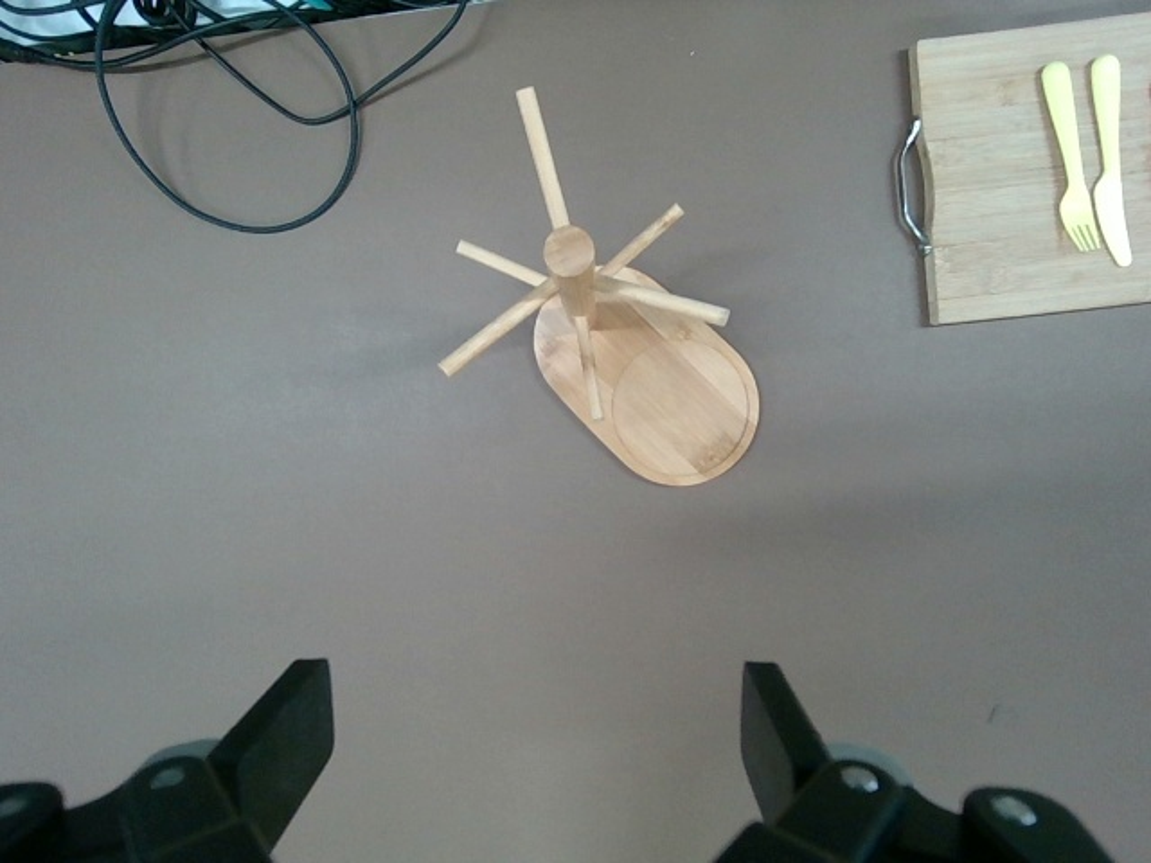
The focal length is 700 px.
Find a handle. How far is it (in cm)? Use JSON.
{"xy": [1056, 76], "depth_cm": 57.6}
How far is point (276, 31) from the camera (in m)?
0.605
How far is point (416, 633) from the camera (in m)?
0.636
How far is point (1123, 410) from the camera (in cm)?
61.5
